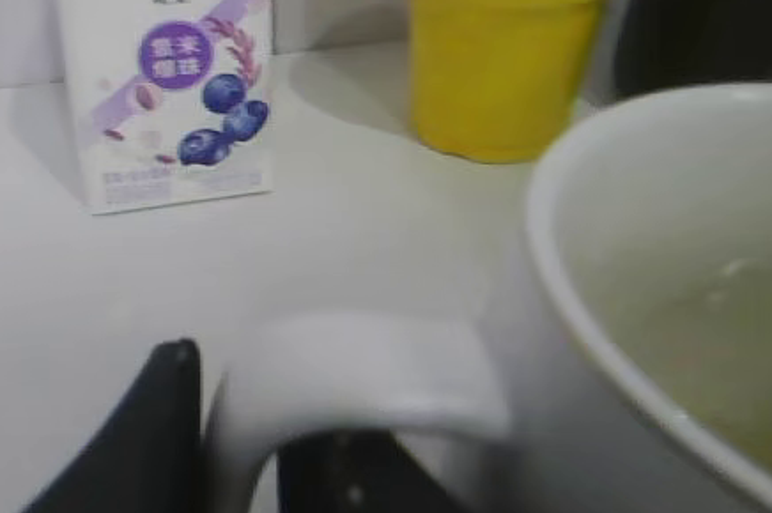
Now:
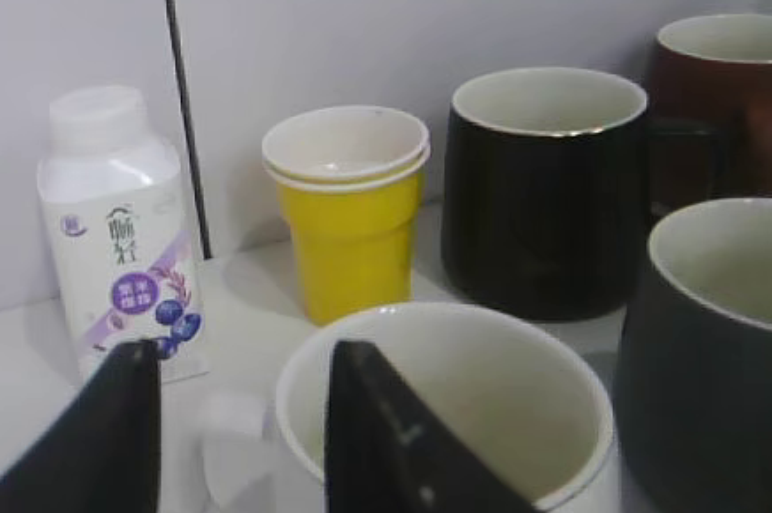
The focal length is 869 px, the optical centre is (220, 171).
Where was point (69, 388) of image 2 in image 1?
[68, 199]
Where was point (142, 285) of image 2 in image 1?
[189, 44]
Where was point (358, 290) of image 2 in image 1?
[504, 98]
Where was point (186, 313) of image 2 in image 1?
[249, 99]
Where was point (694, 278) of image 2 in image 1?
out of view
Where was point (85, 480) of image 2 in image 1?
on the gripper
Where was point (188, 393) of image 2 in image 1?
[236, 218]
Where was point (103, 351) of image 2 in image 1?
[119, 140]
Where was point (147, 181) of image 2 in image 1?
out of view
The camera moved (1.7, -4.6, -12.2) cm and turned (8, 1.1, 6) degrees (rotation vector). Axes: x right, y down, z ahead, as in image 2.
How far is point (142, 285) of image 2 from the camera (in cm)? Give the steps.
Match in image 1: (189, 44)
Lens distortion: small
With the camera's turn undone = (189, 44) rotated by (-8, -1.1, -6) degrees = (166, 171)
Disparity in y = 171 - 285 = -114 px
Pixels from centre = 171 - 171 = 0 px
Depth = (focal length × move down - pixels from centre × move ahead) / disparity = (869 × (-4.6) - 0 × (-12.2)) / (-114) = (-3997.4 - 0) / (-114) = -3997.4 / (-114) = 35.1 cm
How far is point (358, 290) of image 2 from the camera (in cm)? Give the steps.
Match in image 1: (504, 98)
Lens distortion: small
With the camera's turn undone = (504, 98) rotated by (-8, -1.1, -6) degrees = (482, 191)
Disparity in x = 482 - 358 = 124 px
Pixels from centre = 482 - 220 = 262 px
Depth = (focal length × move right - pixels from centre × move ahead) / disparity = (869 × 1.7 - 262 × (-12.2)) / 124 = (1477.3 - (-3196.4)) / 124 = 4673.7 / 124 = 37.7 cm
